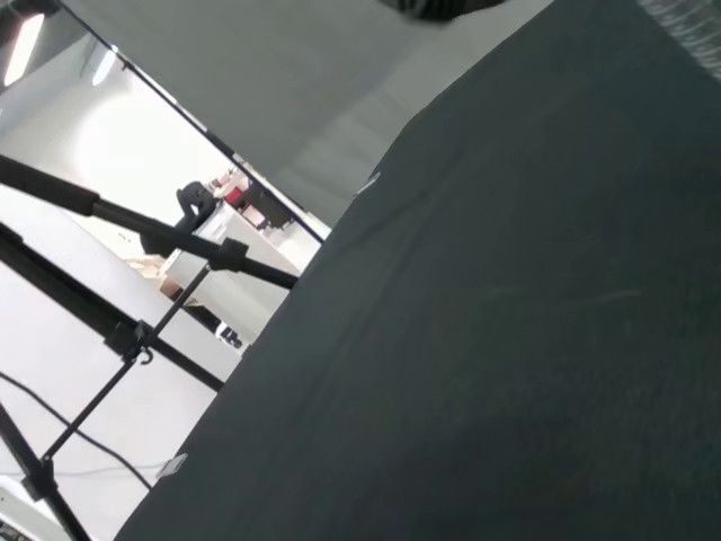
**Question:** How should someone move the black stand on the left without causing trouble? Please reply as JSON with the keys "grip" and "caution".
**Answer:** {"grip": "hold it firmly by a main pole", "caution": "keep clear of the loose black cable nearby"}

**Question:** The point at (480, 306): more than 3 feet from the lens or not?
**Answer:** no

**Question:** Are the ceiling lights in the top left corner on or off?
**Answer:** Switched on

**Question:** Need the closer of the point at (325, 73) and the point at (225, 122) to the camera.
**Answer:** the point at (325, 73)

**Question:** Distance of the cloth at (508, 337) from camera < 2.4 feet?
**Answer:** yes

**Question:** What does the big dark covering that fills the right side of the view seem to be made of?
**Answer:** Fabric

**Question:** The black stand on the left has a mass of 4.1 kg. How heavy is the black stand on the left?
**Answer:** 4.1 kg

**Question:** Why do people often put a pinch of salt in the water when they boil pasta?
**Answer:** It seasons the pasta as it cooks.

